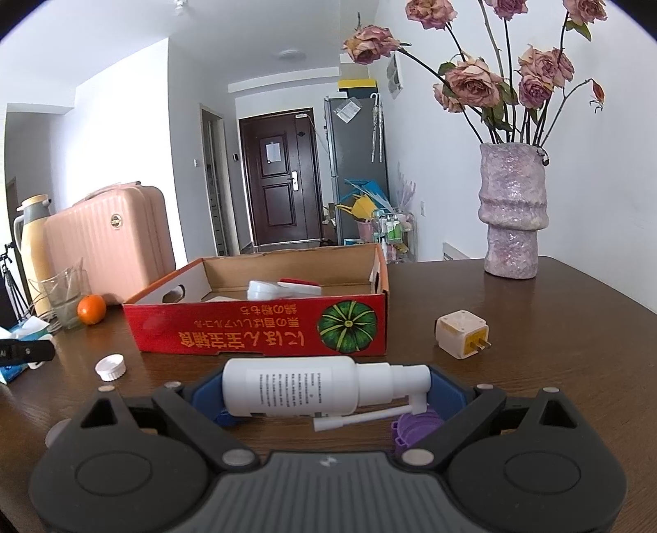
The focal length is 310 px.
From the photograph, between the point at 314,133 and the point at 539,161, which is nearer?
the point at 539,161

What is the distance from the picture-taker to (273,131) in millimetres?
4159

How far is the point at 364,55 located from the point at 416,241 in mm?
1746

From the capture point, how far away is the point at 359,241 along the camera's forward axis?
9.276ft

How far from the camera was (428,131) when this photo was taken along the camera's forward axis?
4.648 ft

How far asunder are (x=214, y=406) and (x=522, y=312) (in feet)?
1.31

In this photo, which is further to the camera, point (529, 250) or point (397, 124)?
point (397, 124)

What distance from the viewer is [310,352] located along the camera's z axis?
31.4cm

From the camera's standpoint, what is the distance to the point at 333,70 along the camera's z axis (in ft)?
11.58

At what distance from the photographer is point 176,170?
243.4 cm

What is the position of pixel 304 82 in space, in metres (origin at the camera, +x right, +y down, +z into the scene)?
(-0.382, -3.212, 3.755)

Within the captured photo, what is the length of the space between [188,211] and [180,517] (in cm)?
315.7

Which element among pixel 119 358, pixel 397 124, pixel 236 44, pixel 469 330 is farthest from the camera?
pixel 236 44

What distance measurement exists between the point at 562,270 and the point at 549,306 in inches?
8.79

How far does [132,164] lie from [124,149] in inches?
7.73

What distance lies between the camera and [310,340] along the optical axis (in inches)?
12.10

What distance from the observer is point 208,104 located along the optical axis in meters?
3.04

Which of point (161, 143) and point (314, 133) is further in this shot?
point (314, 133)

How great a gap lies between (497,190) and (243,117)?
474.4cm

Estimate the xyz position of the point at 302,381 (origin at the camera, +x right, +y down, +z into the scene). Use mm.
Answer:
(-11, 33, 115)

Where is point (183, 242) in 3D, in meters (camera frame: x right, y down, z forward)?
(-1.380, -0.504, 2.621)

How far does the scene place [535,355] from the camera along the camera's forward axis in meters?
0.27

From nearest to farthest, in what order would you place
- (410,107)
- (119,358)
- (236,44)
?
(119,358)
(410,107)
(236,44)
